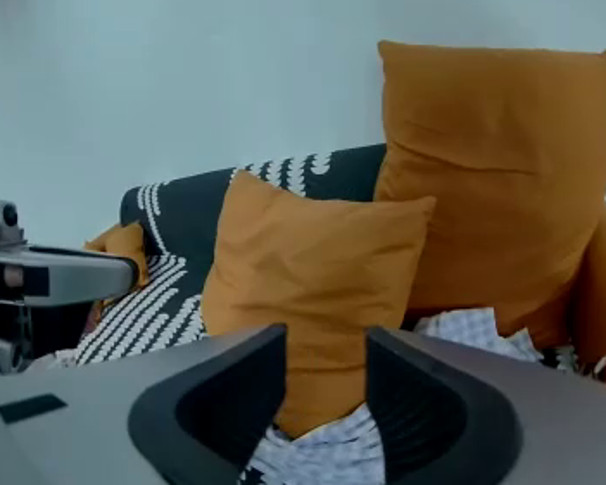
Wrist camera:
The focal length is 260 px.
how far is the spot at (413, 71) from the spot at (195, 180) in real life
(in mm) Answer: 723
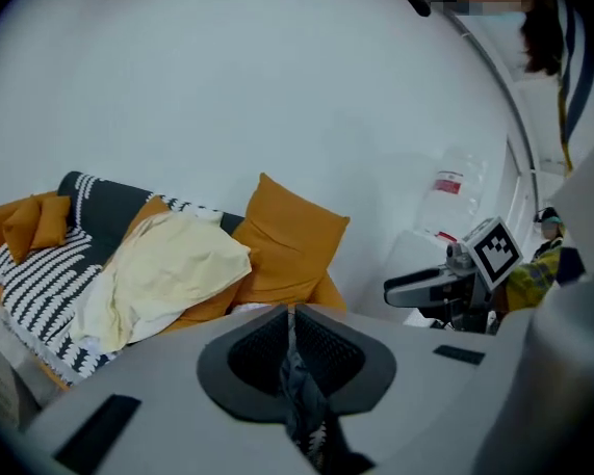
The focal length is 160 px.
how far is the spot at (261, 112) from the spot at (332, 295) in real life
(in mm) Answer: 757
